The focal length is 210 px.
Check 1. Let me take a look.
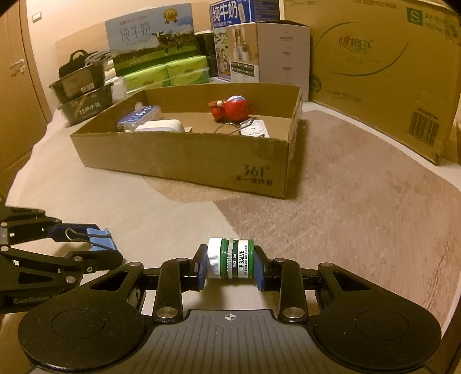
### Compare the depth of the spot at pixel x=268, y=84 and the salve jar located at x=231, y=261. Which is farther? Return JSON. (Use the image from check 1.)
{"value": "spot at pixel x=268, y=84"}

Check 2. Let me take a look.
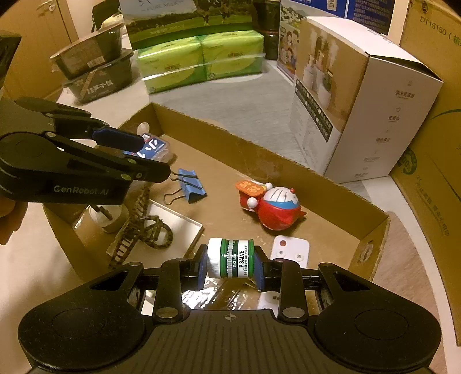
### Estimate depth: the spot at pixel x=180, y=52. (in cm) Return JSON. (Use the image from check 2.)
{"value_cm": 34}

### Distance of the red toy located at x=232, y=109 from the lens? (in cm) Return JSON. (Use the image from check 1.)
{"value_cm": 33}

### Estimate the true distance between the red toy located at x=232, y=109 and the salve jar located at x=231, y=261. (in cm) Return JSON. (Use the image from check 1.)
{"value_cm": 27}

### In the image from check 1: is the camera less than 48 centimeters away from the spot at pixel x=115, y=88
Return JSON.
{"value": false}

